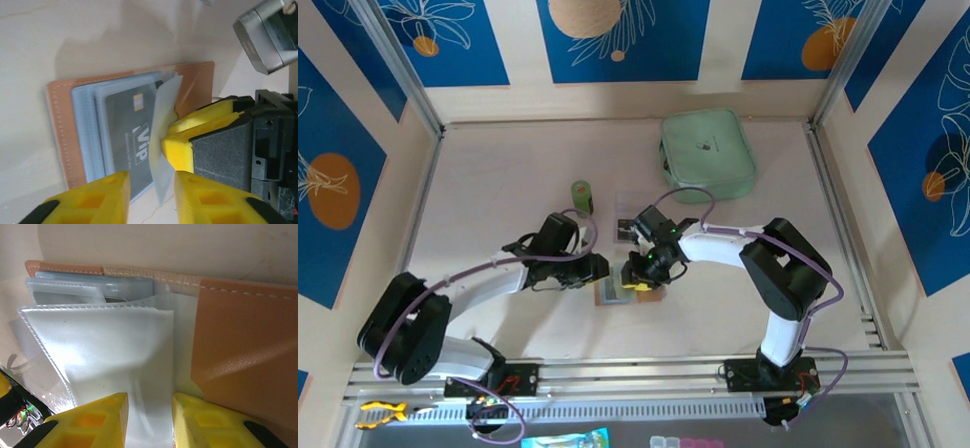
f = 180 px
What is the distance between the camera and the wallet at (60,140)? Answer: 10.9 centimetres.
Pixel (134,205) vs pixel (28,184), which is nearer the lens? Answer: Pixel (28,184).
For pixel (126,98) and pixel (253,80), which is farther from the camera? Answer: Pixel (253,80).
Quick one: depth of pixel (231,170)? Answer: 11.3 centimetres.
